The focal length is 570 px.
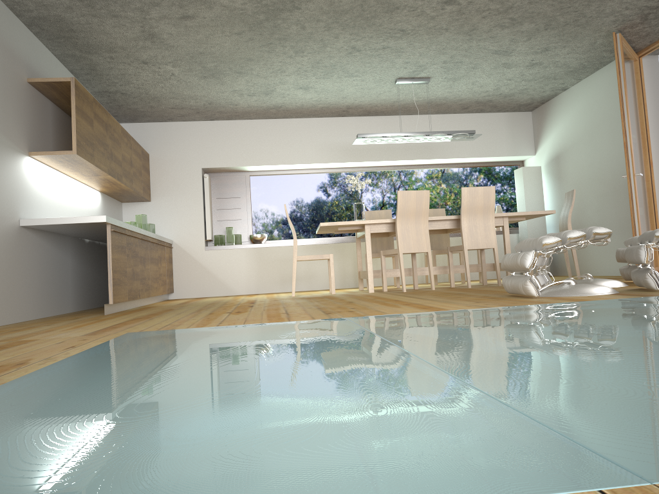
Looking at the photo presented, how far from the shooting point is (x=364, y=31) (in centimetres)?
530

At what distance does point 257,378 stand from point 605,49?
20.2ft

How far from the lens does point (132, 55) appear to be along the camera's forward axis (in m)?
5.54

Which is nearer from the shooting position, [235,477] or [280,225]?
[235,477]

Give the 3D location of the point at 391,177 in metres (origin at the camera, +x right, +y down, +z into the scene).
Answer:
(0.94, -0.80, 8.65)

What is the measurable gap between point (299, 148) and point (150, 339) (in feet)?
19.2

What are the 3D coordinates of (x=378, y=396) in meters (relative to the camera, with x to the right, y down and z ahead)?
(0.10, 0.32, 1.10)

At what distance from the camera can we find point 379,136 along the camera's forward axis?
21.5 feet

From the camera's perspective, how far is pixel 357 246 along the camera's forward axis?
273 inches

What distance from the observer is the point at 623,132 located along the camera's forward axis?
5548 millimetres

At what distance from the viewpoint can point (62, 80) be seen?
15.7ft

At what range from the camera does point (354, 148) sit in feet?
26.8

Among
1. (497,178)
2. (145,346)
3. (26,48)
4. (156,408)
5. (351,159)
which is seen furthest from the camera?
(497,178)

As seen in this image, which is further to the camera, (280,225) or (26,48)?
(280,225)

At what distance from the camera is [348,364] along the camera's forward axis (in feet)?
4.93

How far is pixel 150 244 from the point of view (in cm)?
636

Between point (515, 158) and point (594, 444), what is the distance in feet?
27.4

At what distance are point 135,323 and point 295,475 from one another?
3076 mm

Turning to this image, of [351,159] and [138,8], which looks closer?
[138,8]

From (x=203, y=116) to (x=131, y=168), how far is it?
56.0 inches

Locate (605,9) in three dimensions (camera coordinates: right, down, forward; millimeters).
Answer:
(2479, -1984, 5128)

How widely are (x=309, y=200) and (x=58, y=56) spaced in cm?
398

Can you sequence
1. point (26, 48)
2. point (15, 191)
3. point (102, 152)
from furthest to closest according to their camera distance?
point (102, 152) > point (26, 48) > point (15, 191)
